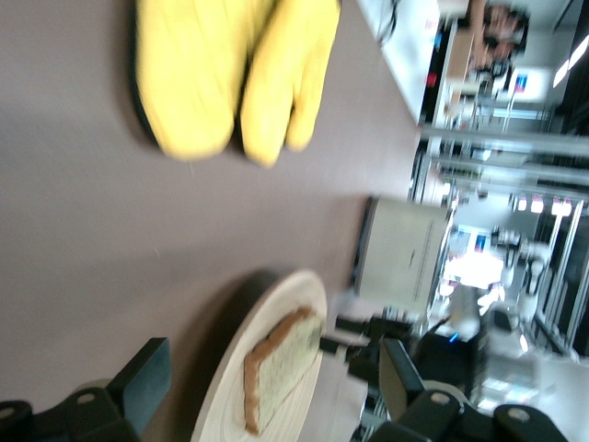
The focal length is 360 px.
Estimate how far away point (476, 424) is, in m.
0.100
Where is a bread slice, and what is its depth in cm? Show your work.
Pixel: (281, 358)
Edge pixels: (244, 407), (314, 312)
Size in pixels = √((314 − 244)² + (407 − 312)²) = 118 px
Real size ≈ 13.8 cm
Distance = focal length × real size / size in pixels = 360 × 13.8 / 118 = 42.1 cm
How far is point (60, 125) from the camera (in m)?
0.175
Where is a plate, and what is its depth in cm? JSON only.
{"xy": [213, 414], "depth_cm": 29.6}
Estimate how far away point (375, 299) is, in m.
0.799
